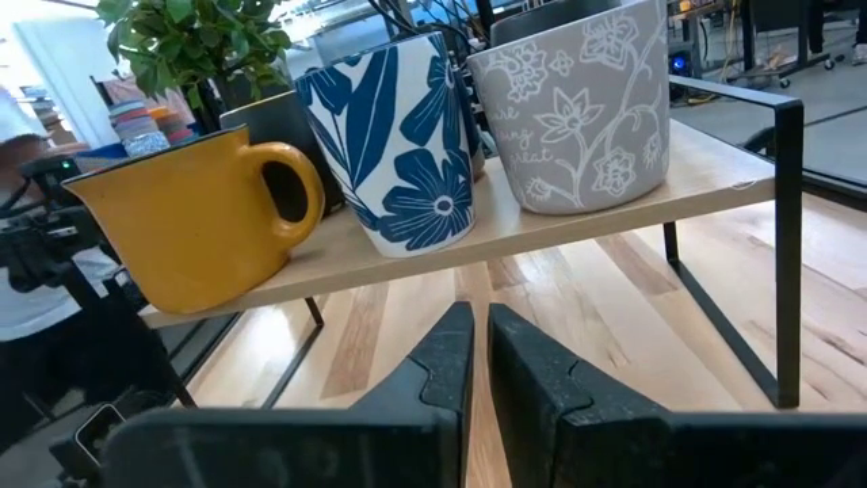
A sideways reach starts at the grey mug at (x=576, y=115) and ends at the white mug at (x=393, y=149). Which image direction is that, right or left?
left
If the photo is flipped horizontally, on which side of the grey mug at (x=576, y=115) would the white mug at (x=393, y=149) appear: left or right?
right
